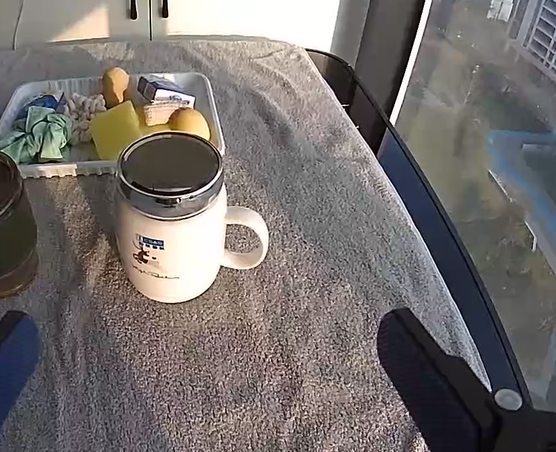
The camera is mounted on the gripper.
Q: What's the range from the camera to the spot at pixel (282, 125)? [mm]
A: Approximately 534 mm
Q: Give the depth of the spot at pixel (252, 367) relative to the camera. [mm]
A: Approximately 312 mm
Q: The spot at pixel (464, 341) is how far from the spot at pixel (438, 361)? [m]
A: Approximately 0.317 m
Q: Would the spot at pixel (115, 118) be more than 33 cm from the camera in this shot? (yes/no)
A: Yes
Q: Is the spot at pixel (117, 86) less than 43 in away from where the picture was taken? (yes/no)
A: Yes
